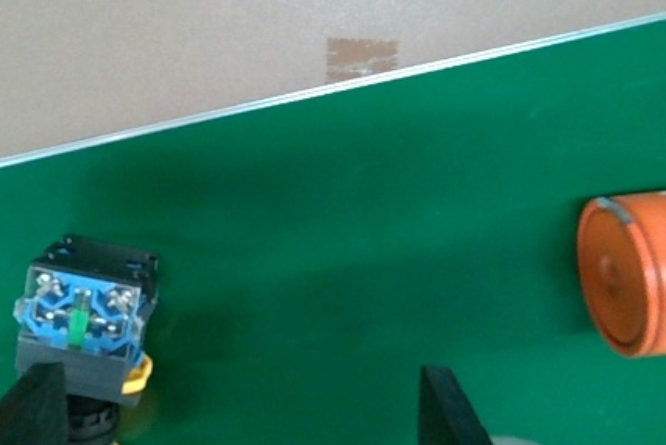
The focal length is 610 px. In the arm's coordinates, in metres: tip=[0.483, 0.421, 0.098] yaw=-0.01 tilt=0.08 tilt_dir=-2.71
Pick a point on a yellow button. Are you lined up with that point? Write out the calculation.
Yellow button: at (83, 386)
Going straight down, the gripper lands at: (261, 330)
Error right in the image ~ -0.045 m
Error up in the image ~ 0.000 m
Image right, in the arm's axes = (cos(yaw), sin(yaw)) = (cos(-0.01), sin(-0.01)) = (1.000, -0.010)
Image up, in the arm's axes = (-sin(yaw), cos(yaw)) = (0.010, 1.000)
Move = error right * image right + error up * image up = -0.045 * (1.000, -0.010) + 0.000 * (0.010, 1.000) = (-0.045, 0.000) m
New position = tip + move = (0.483, 0.421) + (-0.045, 0.000) = (0.438, 0.421) m
Length of the move = sqrt((-0.045)**2 + 0.000**2) = 0.045 m
Lined up (within 0.02 m)? 0.045 >= 0.02, so no
